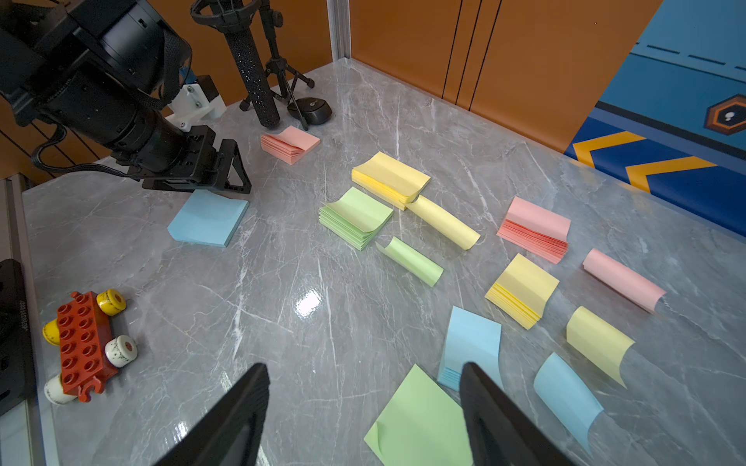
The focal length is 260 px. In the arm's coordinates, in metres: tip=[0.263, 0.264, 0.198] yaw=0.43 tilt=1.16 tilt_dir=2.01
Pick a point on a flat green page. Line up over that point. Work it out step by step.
Flat green page: pixel (419, 419)
Going straight down, the gripper lands at: (370, 425)
Offset right in the picture ≈ 0.044 m
Offset up in the picture ≈ 0.005 m
Picture right, in the arm's axes = (cos(yaw), sin(yaw)) = (cos(0.43), sin(0.43)) = (0.909, 0.417)
Picture up, in the arm's axes = (-sin(yaw), cos(yaw)) = (-0.417, 0.909)
Move = offset right × picture right + offset up × picture up = 0.044 × (0.909, 0.417) + 0.005 × (-0.417, 0.909) = (0.038, 0.023) m
New position = tip + move = (0.263, 0.264) + (0.038, 0.023) = (0.301, 0.287) m
Distance to move = √(0.038² + 0.023²) = 0.044 m
Lined up to begin with (within 0.02 m)? 0.044 ≥ 0.02, so no
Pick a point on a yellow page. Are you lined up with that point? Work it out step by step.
Yellow page: pixel (441, 221)
Going straight down, the gripper lands at: (370, 425)
Offset right in the picture ≈ 0.102 m
Offset up in the picture ≈ 0.218 m
Picture right, in the arm's axes = (cos(yaw), sin(yaw)) = (cos(0.43), sin(0.43)) = (0.909, 0.417)
Picture up, in the arm's axes = (-sin(yaw), cos(yaw)) = (-0.417, 0.909)
Move = offset right × picture right + offset up × picture up = 0.102 × (0.909, 0.417) + 0.218 × (-0.417, 0.909) = (0.002, 0.241) m
New position = tip + move = (0.263, 0.264) + (0.002, 0.241) = (0.265, 0.505) m
Distance to move = √(0.002² + 0.241²) = 0.241 m
Lined up (within 0.02 m)? 0.241 ≥ 0.02, so no
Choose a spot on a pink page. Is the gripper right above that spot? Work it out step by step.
Pink page: pixel (621, 278)
Going straight down, the gripper lands at: (370, 425)
Offset right in the picture ≈ 0.297 m
Offset up in the picture ≈ 0.133 m
Picture right, in the arm's axes = (cos(yaw), sin(yaw)) = (cos(0.43), sin(0.43)) = (0.909, 0.417)
Picture up, in the arm's axes = (-sin(yaw), cos(yaw)) = (-0.417, 0.909)
Move = offset right × picture right + offset up × picture up = 0.297 × (0.909, 0.417) + 0.133 × (-0.417, 0.909) = (0.215, 0.245) m
New position = tip + move = (0.263, 0.264) + (0.215, 0.245) = (0.478, 0.509) m
Distance to move = √(0.215² + 0.245²) = 0.326 m
Lined up (within 0.02 m)? 0.326 ≥ 0.02, so no
